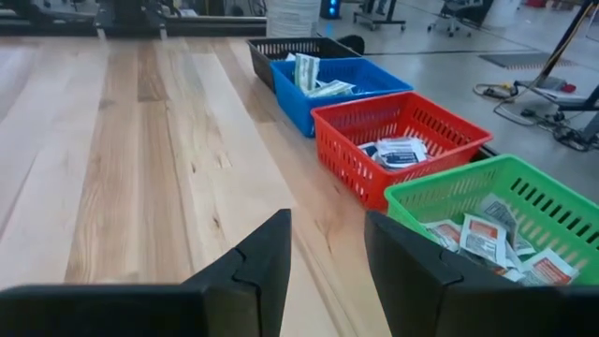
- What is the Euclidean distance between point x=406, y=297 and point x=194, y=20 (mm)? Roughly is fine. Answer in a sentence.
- The real-world distance between point x=406, y=297 and point x=194, y=20 is approximately 705mm.
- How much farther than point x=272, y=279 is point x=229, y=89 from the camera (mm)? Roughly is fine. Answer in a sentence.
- Depth-wise, point x=229, y=89 exceeds point x=272, y=279 by 369mm.
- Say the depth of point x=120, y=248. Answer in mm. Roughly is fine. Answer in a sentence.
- Looking through the camera, point x=120, y=248 is about 217mm away.
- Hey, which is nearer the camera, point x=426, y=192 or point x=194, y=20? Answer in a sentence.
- Of point x=426, y=192 and point x=194, y=20, the camera is closer to point x=426, y=192.
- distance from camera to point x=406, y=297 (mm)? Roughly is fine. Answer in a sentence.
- Point x=406, y=297 has a depth from the camera of 74mm.
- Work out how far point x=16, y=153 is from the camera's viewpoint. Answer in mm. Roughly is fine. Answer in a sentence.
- From the viewpoint of this photo, point x=16, y=153 is 280mm away.
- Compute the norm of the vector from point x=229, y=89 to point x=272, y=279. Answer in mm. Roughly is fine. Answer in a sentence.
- The actual distance between point x=229, y=89 and point x=272, y=279 is close to 408mm.
